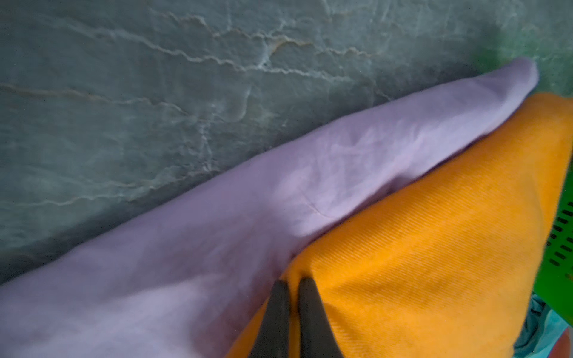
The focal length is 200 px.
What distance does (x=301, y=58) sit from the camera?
7.9 centimetres

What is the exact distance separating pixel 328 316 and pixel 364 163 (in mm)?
70

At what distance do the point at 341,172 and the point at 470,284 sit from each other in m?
0.100

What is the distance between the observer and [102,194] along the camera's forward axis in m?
0.074

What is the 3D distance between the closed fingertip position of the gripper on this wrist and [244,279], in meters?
0.021

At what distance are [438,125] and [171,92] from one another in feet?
0.372

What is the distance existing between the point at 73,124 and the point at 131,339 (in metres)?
0.085

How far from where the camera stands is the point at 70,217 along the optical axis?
7.4 cm

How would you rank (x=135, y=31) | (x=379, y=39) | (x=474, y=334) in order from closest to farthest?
(x=135, y=31)
(x=379, y=39)
(x=474, y=334)

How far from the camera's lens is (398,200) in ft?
0.319

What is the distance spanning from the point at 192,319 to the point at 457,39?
0.176m

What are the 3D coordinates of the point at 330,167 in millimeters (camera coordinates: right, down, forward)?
(20, -4, 93)

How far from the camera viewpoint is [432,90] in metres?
0.095

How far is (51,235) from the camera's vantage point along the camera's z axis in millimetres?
74

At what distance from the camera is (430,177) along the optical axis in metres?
0.098

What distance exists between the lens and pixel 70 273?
0.076 meters

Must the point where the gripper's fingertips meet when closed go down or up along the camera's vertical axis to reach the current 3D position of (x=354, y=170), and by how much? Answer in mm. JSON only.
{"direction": "up", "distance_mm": 53}

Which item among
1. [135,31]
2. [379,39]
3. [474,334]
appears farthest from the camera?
[474,334]

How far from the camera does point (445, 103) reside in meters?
0.096

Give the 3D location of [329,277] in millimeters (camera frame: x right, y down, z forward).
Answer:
(19, 44, 93)

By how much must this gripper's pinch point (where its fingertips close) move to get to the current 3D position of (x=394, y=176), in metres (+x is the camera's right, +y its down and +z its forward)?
(0.051, -0.050, 0.001)

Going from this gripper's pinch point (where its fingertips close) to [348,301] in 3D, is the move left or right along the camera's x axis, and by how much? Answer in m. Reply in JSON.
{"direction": "right", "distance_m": 0.030}

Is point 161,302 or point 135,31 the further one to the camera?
point 161,302

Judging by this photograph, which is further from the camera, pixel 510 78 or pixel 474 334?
pixel 474 334

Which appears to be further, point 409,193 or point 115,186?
point 409,193

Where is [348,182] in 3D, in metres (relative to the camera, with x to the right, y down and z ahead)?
(0.029, 0.003, 0.094)

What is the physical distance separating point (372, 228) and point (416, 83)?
68 mm
